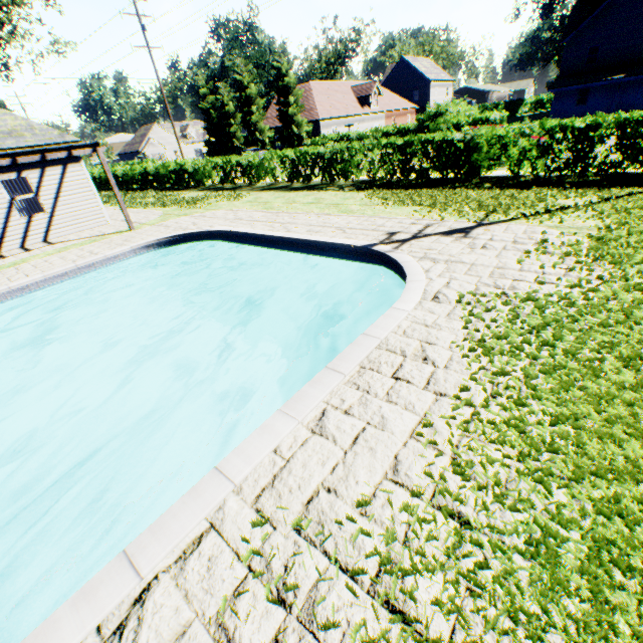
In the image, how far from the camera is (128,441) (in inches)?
278

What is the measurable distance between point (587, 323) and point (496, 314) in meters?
1.04

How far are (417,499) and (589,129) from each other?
1267 cm

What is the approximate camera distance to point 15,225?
12.9m

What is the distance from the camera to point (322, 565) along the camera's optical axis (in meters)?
2.23

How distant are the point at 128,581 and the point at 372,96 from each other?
5569 centimetres

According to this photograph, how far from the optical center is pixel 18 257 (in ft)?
38.4

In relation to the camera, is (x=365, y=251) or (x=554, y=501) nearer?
(x=554, y=501)

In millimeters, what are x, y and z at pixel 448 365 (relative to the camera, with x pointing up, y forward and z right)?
(-517, 3801, 1502)

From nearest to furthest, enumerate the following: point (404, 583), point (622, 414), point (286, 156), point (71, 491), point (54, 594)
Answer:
point (404, 583) → point (622, 414) → point (54, 594) → point (71, 491) → point (286, 156)

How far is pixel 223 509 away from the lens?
8.72 feet

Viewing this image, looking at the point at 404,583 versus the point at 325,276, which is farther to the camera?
the point at 325,276

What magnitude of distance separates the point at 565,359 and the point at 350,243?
5401 millimetres

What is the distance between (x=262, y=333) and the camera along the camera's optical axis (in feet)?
35.2

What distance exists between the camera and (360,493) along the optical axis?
103 inches

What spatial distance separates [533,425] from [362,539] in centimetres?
184

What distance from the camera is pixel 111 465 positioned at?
652 cm

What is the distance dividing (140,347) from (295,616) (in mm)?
10519

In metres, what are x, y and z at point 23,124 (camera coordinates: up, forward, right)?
(7.91, 12.88, -11.94)

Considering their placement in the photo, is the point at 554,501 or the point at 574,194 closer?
the point at 554,501

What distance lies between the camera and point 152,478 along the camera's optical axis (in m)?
6.16

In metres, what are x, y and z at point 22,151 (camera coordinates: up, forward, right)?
(6.48, 12.23, -11.37)

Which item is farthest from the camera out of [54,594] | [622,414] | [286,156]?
[286,156]
